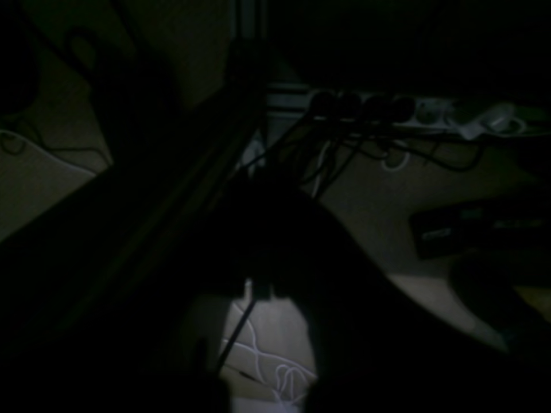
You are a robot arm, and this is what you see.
distance camera the point at (452, 292)
Answer in cm. Digits only.
Answer: 87.4
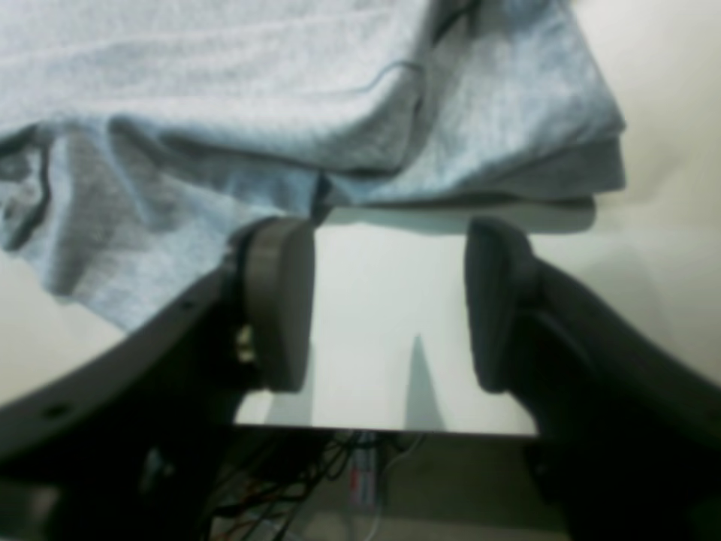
distance camera the point at (502, 218)
Answer in cm. Digits only.
Answer: 16.9
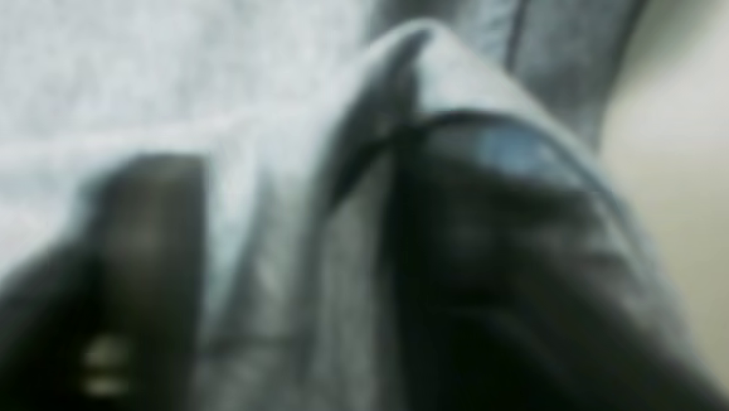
distance camera the point at (645, 144)
Answer in cm. Digits only.
Answer: 13.5
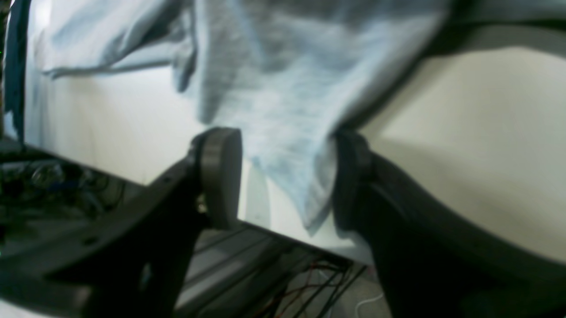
distance camera the point at (564, 181)
Answer in cm. Digits only.
Answer: 9.3
